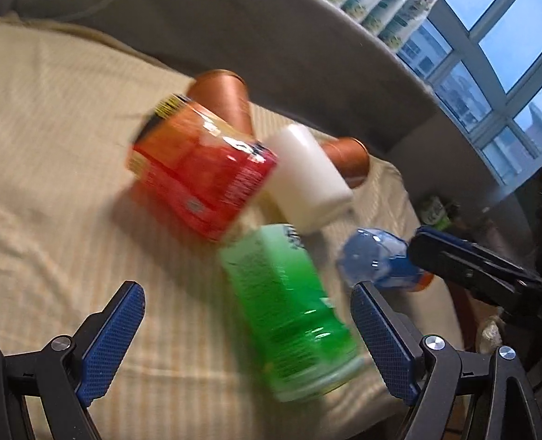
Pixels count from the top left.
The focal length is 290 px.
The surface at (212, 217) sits 18.4 cm from the camera.
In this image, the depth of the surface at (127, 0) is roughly 27.5 cm.
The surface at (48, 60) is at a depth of 21.7 cm.
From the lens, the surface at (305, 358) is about 15.1 cm away.
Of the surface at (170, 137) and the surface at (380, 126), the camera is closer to the surface at (170, 137).
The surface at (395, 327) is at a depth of 8.0 cm.
